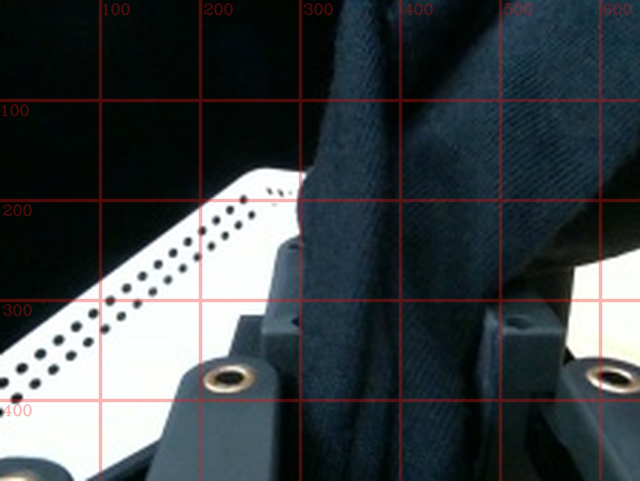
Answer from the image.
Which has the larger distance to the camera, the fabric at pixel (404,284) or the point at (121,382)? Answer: The point at (121,382).
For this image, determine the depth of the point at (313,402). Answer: 7.5 centimetres.
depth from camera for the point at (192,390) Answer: 7.0 centimetres.
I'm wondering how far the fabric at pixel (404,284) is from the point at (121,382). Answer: 43.7 centimetres.
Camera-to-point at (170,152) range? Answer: 126.2 centimetres.
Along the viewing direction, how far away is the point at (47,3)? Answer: 106.4 centimetres.
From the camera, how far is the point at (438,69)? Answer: 8.7 centimetres.
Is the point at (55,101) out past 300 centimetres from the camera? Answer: No.
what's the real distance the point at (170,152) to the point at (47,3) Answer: 34.1 centimetres.
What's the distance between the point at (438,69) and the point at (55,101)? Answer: 116.3 centimetres.
